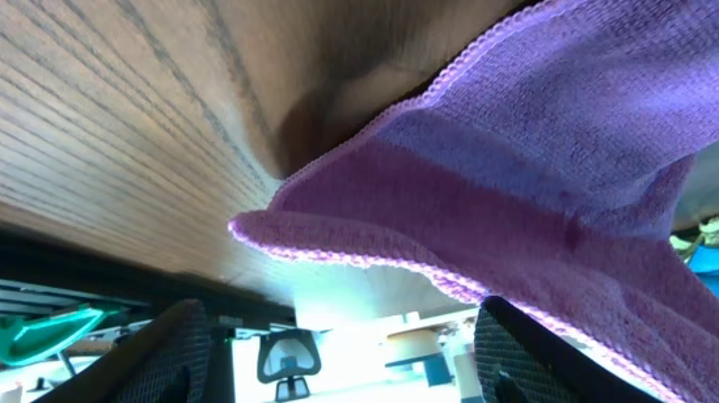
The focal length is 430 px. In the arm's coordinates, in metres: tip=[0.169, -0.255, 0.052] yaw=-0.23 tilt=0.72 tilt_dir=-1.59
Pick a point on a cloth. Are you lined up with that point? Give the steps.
Cloth: at (500, 189)
Where the gripper would land if lowered vertically: (292, 87)
Error right in the picture ≈ 0.078 m
Error up in the picture ≈ -0.060 m
Picture right, in the arm's axes = (cos(yaw), sin(yaw)) = (cos(-0.23), sin(-0.23)) = (0.974, -0.228)
Picture up, in the arm's axes = (-sin(yaw), cos(yaw)) = (0.228, 0.974)
Move = error right * picture right + error up * picture up = 0.078 * (0.974, -0.228) + (-0.060) * (0.228, 0.974) = (0.062, -0.076) m
Target = tip + move = (0.169, -0.255) + (0.062, -0.076) = (0.231, -0.331) m
Distance to move = sqrt(0.062^2 + (-0.076)^2) = 0.098 m
Lined up (within 0.02 m)? 0.098 >= 0.02, so no
